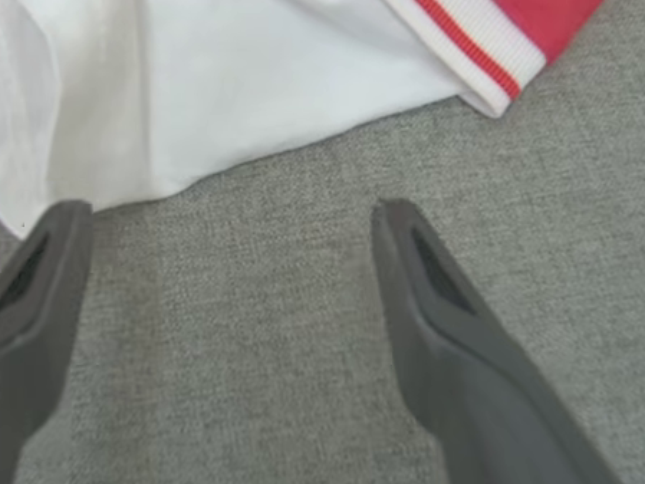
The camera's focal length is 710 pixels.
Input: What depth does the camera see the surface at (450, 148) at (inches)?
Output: 6.0 inches
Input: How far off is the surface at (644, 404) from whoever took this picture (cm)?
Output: 14.0 centimetres
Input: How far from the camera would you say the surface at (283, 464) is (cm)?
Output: 13.6 centimetres
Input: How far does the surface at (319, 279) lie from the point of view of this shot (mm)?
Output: 144 millimetres
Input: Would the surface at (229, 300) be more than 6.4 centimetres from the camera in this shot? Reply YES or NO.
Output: YES
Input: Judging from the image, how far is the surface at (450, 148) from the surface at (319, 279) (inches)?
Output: 1.6 inches
